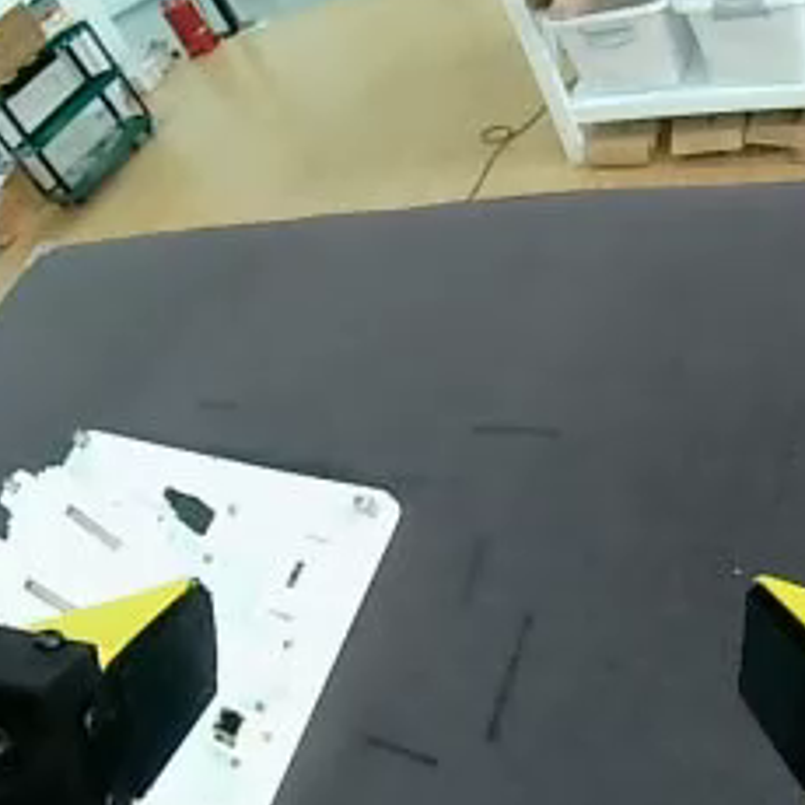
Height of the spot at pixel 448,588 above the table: 0.0 cm
